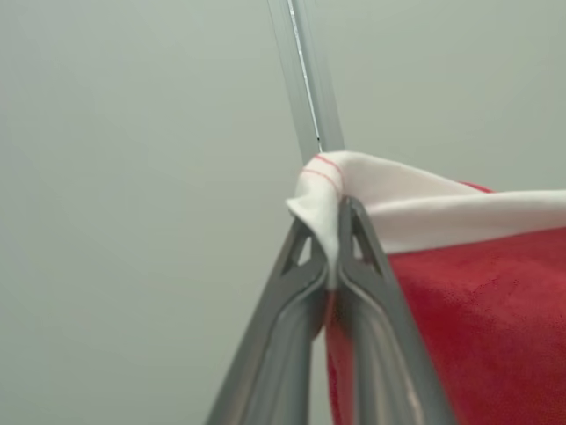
Report the point-to-point distance between pixel (198, 317) and pixel (320, 69). (Unit: cm)
Answer: 42.3 centimetres
Report the point-to-point distance between pixel (25, 71) and pixel (554, 139). (Unit: cm)
Answer: 84.5 centimetres
Report the point-to-point distance between pixel (157, 104) and pixel (92, 285). (Unit: cm)
Answer: 27.3 centimetres
From this vantage point, how far off is pixel (554, 139) (cm)?
Answer: 71.7 centimetres
